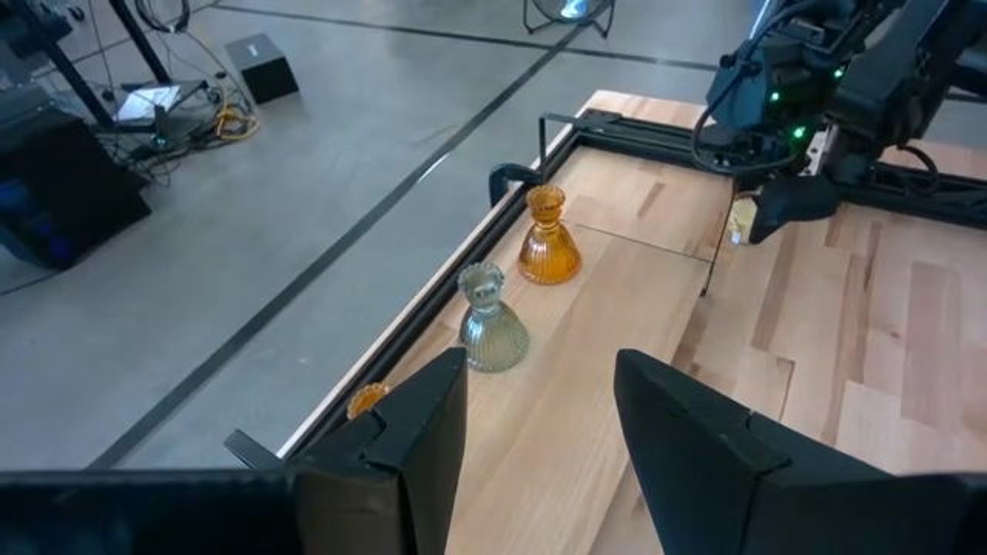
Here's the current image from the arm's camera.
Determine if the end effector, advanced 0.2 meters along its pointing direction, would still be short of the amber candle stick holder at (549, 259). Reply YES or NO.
YES
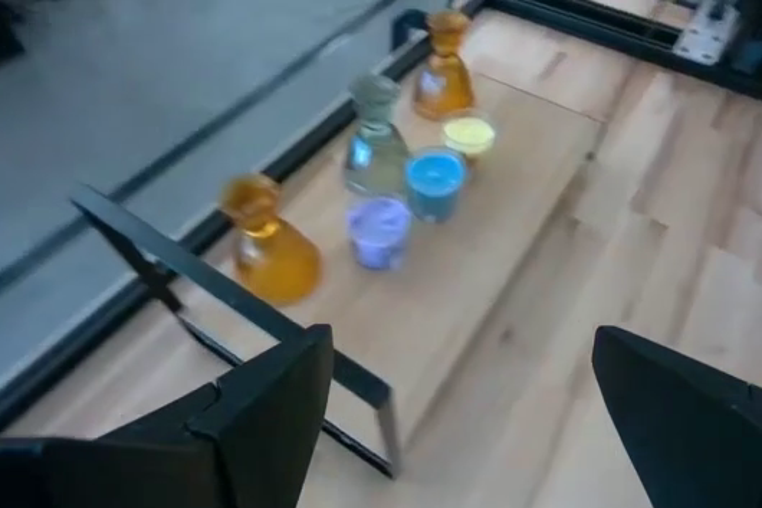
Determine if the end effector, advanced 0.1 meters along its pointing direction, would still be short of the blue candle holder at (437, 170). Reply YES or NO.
YES
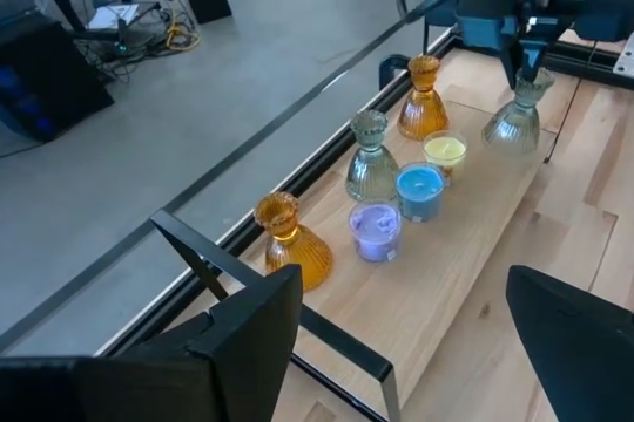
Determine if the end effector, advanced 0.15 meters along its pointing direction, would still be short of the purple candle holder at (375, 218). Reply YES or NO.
YES
